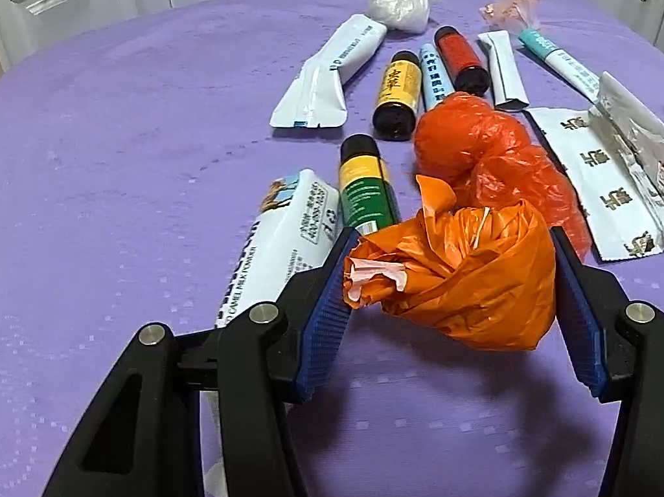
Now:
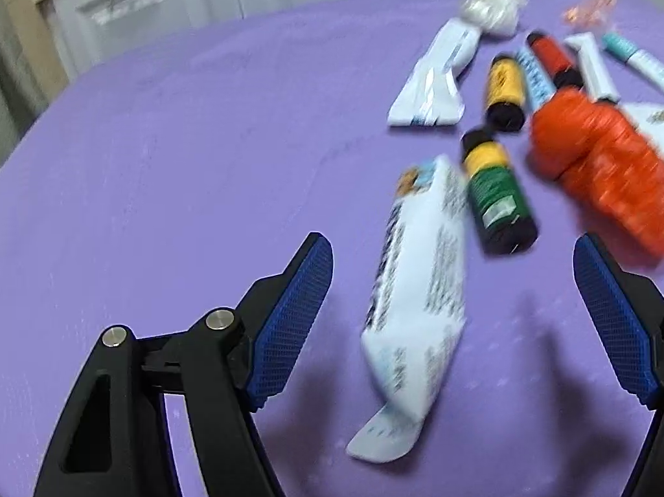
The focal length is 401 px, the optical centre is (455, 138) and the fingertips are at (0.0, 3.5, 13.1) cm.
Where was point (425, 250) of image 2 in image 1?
[274, 277]
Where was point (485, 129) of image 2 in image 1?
[370, 135]
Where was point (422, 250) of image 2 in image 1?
[269, 277]
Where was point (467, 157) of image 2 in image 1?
[342, 167]
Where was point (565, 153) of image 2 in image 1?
[450, 166]
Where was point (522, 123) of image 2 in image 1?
[411, 129]
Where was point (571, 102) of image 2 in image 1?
[458, 109]
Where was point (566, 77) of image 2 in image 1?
[469, 79]
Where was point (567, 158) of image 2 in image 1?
[452, 171]
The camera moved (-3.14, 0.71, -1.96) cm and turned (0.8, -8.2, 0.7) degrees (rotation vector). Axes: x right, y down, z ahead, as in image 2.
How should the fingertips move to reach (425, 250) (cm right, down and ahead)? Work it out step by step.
Match in image 1: (274, 277)
Lens distortion: too large to triangulate
Depth by eye ≈ 14.5 cm
Right of the camera ≈ -1.1 cm
Down from the camera ≈ 4.2 cm
From the fingertips = (right, down, depth) - fingertips = (-1.1, 4.2, 14.5) - (0.0, 3.5, 13.1) = (-1.1, 0.7, 1.4) cm
Between the fingers? maybe
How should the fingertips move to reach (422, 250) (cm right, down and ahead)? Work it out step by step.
Match in image 1: (269, 277)
Lens distortion: too large to triangulate
Depth by eye ≈ 14.4 cm
Right of the camera ≈ -1.2 cm
Down from the camera ≈ 4.2 cm
From the fingertips = (right, down, depth) - fingertips = (-1.2, 4.2, 14.4) - (0.0, 3.5, 13.1) = (-1.2, 0.7, 1.3) cm
Between the fingers? maybe
